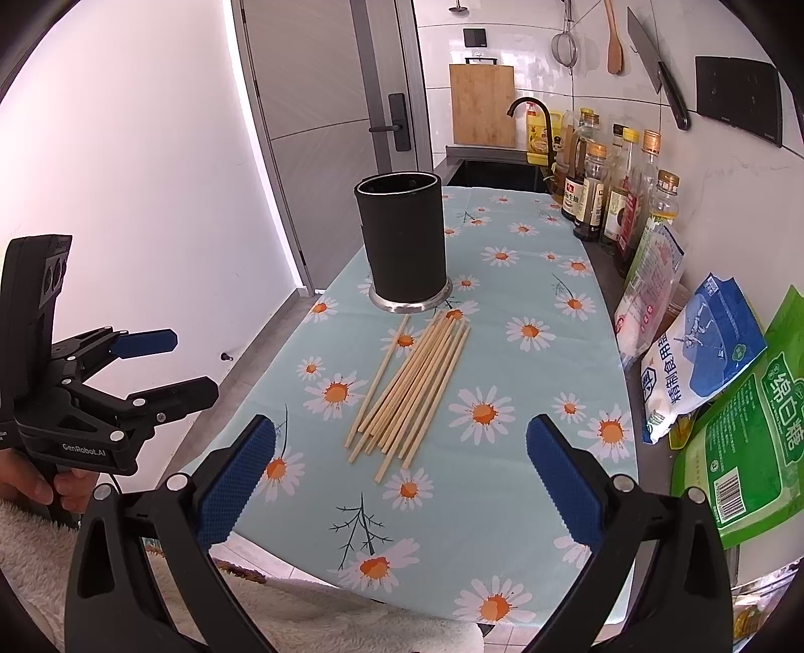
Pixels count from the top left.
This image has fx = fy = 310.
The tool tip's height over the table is 14.6 cm.
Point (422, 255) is 7.6 cm above the table.
